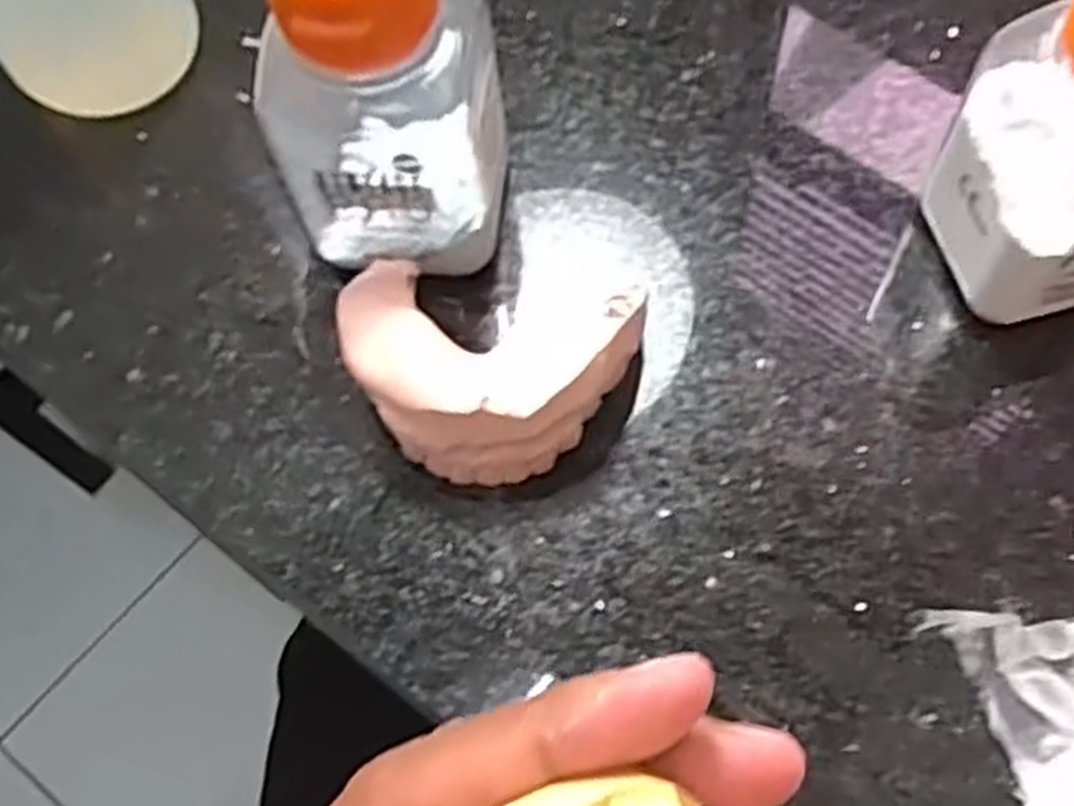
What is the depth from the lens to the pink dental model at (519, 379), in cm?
20.2
